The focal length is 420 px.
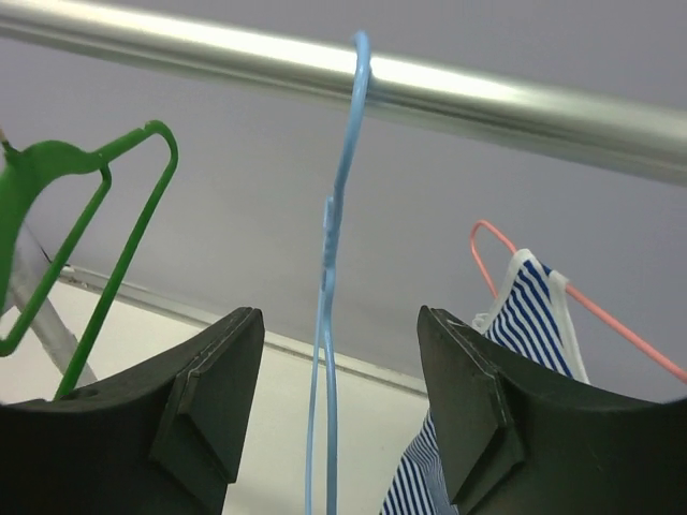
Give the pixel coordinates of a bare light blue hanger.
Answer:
[327, 311]

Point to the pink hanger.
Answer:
(601, 318)

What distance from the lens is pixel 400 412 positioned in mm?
625

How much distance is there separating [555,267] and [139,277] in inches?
26.44

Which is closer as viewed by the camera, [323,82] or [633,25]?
[323,82]

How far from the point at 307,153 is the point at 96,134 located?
11.97 inches

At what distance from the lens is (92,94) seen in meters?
0.513

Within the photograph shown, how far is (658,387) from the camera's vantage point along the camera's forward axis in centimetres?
53.9

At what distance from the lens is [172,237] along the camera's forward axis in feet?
2.141

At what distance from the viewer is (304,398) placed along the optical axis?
0.632 metres

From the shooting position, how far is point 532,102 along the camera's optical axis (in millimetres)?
116

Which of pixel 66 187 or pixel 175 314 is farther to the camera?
pixel 175 314

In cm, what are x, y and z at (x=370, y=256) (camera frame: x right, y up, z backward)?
(3.8, -0.1, -54.7)

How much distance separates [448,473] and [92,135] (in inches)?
24.18

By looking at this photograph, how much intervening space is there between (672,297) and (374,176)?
346 millimetres

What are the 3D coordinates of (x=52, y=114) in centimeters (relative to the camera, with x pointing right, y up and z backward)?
(-38.5, 18.9, -55.6)

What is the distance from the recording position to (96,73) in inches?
19.25

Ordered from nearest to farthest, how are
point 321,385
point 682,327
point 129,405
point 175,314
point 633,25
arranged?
1. point 129,405
2. point 633,25
3. point 682,327
4. point 321,385
5. point 175,314

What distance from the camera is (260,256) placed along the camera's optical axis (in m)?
0.615
